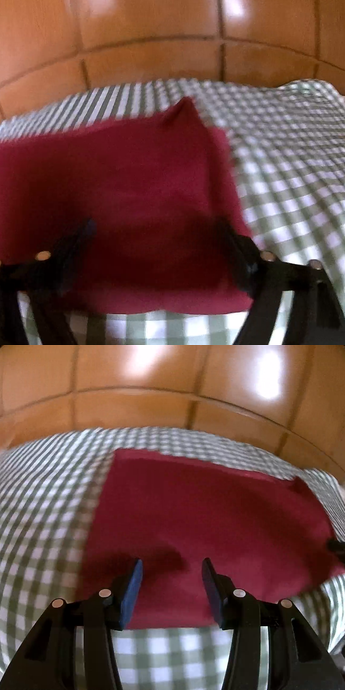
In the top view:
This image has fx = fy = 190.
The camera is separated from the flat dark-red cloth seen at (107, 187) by 16.6 centimetres.
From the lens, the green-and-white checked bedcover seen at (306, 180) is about 17.7 centimetres away.
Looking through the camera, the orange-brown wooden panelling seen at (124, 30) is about 35.7 centimetres away.
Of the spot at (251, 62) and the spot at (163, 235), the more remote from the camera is the spot at (251, 62).
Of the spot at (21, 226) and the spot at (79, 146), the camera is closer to the spot at (21, 226).
